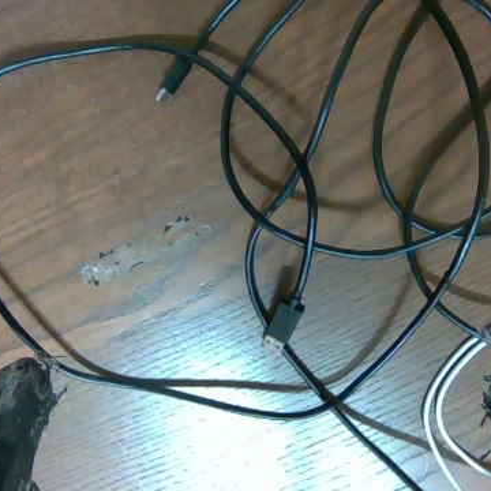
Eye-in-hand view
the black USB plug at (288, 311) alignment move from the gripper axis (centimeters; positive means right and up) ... +1.6, -6.9
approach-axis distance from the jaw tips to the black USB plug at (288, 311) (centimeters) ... 14.3
